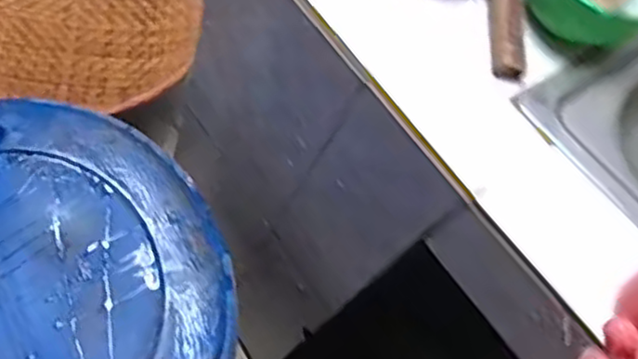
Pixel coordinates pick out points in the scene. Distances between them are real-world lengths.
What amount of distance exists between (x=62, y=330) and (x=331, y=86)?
0.414 m

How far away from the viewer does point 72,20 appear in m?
1.342

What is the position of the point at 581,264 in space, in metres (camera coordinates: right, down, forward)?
(0.214, 0.067, 0.668)

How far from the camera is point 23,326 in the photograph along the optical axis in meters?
0.765

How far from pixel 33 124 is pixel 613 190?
647 mm

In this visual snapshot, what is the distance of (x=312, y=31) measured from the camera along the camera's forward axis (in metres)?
0.733

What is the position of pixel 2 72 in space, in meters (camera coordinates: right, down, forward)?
(-0.607, -0.202, 1.215)

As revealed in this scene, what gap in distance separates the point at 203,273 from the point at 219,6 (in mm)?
332

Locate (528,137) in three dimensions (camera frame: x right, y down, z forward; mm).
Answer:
(188, -44, 703)

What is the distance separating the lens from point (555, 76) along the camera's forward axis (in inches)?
28.82

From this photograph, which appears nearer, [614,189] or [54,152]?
[614,189]

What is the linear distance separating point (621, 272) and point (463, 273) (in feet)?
0.406

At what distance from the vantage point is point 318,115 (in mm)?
798

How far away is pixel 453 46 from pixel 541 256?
0.210 m

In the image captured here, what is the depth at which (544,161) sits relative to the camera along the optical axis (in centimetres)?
69.7

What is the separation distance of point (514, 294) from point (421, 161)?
0.137 metres

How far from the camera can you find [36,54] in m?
1.265

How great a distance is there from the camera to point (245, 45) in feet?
2.766

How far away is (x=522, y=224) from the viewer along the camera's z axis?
0.675 m
